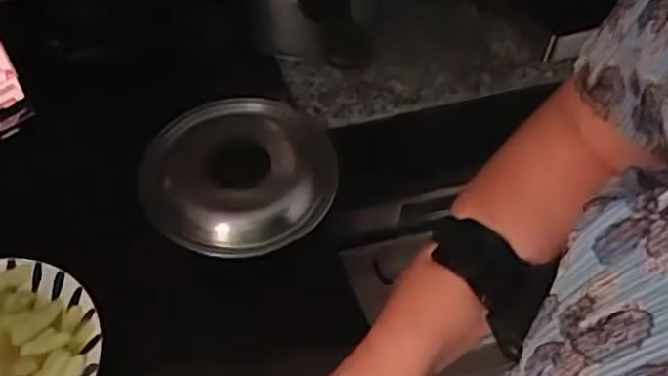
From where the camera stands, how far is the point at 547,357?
0.291 metres

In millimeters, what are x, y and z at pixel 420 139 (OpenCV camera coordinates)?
(102, -60, 856)

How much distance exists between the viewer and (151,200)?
71.5 cm

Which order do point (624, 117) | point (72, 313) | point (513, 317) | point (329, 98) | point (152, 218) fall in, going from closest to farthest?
point (624, 117) < point (513, 317) < point (72, 313) < point (152, 218) < point (329, 98)

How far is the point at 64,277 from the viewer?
586 mm

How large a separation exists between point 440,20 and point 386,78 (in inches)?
3.67

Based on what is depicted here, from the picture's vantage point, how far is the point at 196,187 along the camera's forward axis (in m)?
0.698

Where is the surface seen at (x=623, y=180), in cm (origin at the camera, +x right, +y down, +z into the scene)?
(12.0, -0.4, 30.9)

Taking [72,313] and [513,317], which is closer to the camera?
[513,317]

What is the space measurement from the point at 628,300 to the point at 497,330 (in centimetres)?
16.0

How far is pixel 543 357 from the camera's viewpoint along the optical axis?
0.294 m

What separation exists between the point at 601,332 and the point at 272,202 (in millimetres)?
462

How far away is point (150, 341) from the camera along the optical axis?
74.0 centimetres

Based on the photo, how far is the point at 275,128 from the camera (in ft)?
2.534

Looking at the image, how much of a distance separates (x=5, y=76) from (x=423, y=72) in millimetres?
484

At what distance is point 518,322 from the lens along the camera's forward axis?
1.343ft

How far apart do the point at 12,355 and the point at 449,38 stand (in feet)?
1.968

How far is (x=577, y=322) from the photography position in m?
0.281

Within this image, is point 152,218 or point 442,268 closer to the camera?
point 442,268

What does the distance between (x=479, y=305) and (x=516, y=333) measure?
0.109ft

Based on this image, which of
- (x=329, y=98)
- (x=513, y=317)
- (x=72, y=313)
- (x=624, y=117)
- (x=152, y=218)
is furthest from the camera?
(x=329, y=98)

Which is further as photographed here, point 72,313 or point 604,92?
point 72,313

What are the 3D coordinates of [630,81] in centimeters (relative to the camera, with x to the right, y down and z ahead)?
(13.4, -4.9, 33.5)
